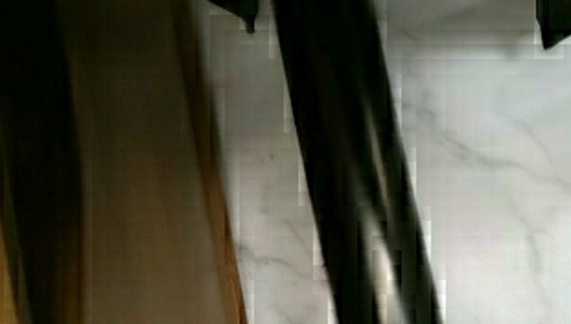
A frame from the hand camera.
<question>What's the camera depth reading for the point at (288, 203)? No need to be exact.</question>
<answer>202 millimeters.</answer>
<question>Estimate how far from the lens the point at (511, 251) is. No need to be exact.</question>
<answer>191 millimeters.</answer>
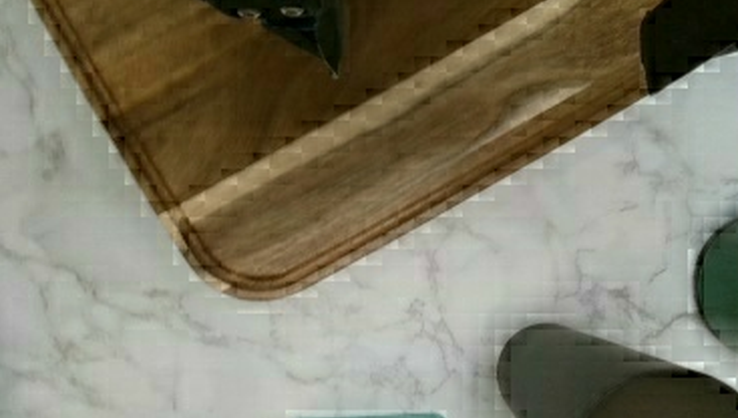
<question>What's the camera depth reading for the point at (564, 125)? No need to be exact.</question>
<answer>415 millimeters.</answer>
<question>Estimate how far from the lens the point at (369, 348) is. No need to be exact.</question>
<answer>424 millimeters.</answer>
